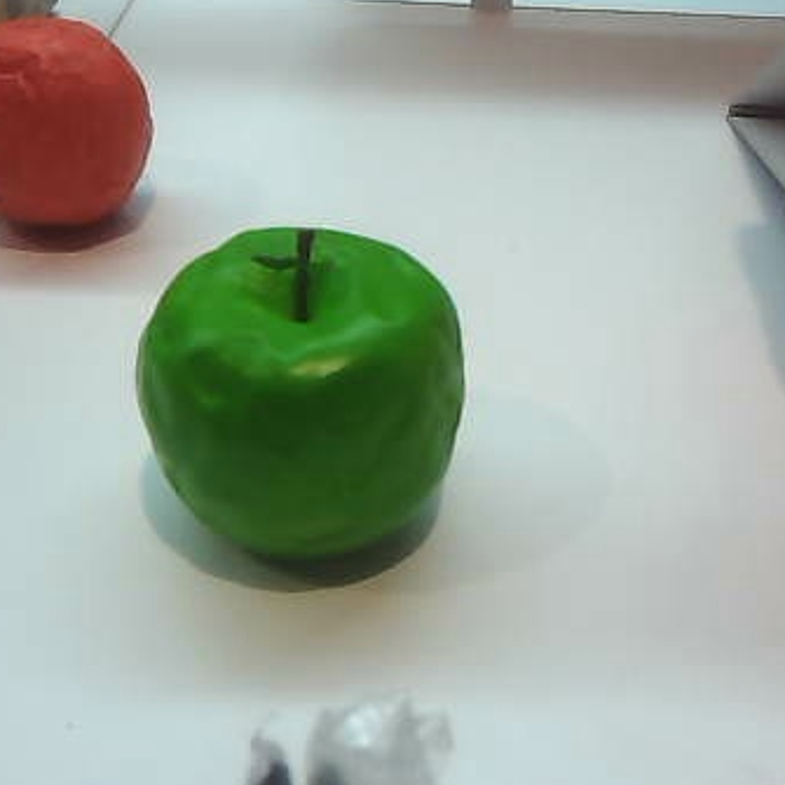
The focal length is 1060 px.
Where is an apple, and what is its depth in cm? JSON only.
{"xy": [301, 362], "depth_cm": 22.9}
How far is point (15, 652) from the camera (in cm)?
24.7
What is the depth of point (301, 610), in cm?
26.0
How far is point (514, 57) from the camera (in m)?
0.554
